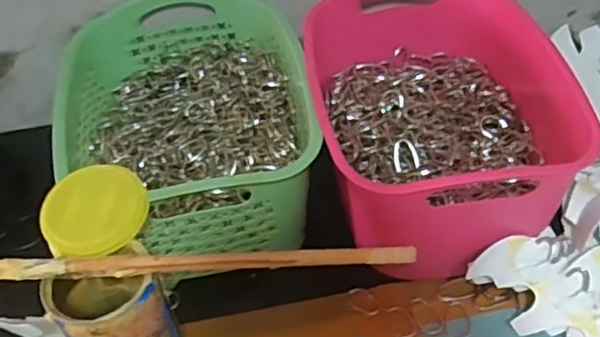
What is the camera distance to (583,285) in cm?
46.1

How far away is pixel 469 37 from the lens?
617 mm

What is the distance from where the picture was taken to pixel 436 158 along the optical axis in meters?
0.555

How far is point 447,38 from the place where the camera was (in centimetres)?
62.7

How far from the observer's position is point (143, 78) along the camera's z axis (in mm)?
625

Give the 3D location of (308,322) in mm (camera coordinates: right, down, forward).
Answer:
(6, 120, 485)

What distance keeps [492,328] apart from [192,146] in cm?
29.4

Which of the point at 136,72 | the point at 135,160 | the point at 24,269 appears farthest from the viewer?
the point at 136,72

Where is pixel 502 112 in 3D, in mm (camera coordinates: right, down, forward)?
(182, -50, 566)

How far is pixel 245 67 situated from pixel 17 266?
298 mm

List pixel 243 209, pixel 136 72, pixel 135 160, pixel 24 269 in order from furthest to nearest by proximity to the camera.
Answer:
pixel 136 72
pixel 135 160
pixel 243 209
pixel 24 269

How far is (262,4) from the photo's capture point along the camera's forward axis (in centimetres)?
61.7

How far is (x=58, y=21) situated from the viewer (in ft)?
2.039

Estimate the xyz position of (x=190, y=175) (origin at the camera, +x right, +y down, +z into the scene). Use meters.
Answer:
(-0.094, 0.006, 0.550)

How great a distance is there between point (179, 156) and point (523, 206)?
0.291 metres

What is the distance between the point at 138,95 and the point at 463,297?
0.356 m

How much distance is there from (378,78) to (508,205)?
0.226 m

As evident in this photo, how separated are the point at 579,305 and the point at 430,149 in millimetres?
185

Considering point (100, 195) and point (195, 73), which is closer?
point (100, 195)

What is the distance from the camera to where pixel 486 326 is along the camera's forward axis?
0.465 m

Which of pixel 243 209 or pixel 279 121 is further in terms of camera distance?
pixel 279 121

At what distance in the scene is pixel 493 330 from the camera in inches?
18.21
